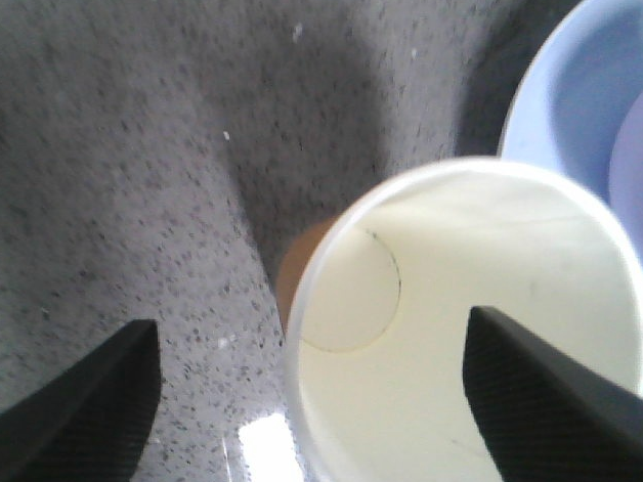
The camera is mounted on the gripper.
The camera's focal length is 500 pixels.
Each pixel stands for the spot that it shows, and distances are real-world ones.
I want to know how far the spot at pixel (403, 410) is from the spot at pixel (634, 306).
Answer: 8 cm
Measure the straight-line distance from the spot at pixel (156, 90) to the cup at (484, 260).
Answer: 16 cm
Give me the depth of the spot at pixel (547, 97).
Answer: 24 cm
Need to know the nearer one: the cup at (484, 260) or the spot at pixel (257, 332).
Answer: the cup at (484, 260)
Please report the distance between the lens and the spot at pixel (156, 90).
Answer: 22 cm
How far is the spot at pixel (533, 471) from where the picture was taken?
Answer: 9 cm
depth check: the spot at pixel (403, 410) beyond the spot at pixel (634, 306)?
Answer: yes
